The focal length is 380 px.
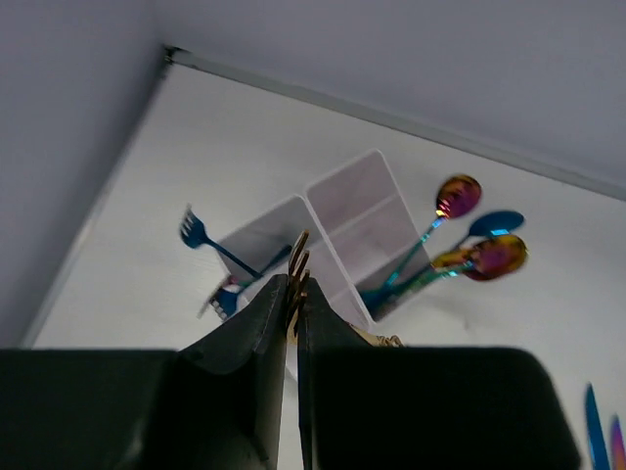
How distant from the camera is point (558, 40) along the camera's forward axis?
0.42 m

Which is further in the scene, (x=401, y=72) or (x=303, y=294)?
(x=401, y=72)

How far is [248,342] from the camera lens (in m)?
0.08

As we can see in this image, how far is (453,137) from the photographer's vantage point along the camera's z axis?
576 mm

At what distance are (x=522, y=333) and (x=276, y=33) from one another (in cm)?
50.2

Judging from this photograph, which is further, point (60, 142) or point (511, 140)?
point (511, 140)

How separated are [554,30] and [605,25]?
45mm

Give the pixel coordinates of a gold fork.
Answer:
[295,262]

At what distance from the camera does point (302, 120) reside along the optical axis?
54.8 cm

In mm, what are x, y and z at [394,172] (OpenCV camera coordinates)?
(120, -95, 536)

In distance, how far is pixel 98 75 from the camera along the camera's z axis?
0.46 meters

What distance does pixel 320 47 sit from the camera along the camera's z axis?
50.5 centimetres

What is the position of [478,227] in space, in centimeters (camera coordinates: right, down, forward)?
(17.2, -1.3, 38.7)

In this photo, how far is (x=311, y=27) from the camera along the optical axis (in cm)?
48.0

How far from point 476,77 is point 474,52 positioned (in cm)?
3.9

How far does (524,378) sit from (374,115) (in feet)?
1.91

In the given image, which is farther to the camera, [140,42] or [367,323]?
[140,42]

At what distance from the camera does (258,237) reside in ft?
1.24
